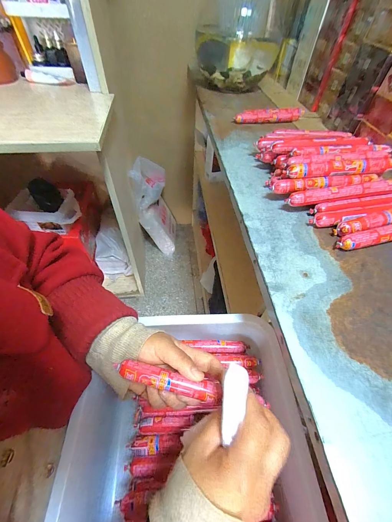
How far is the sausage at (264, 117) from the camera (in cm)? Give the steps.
Opposite edges: (234, 118), (301, 114)
True size ~ 16.1 cm
Size in pixels = sqrt((301 - 234)**2 + (118 - 114)**2) = 67 px
Focal length ~ 230 px
Depth = focal length * true size / size in pixels = 230 * 16.1 / 67 = 55.3 cm
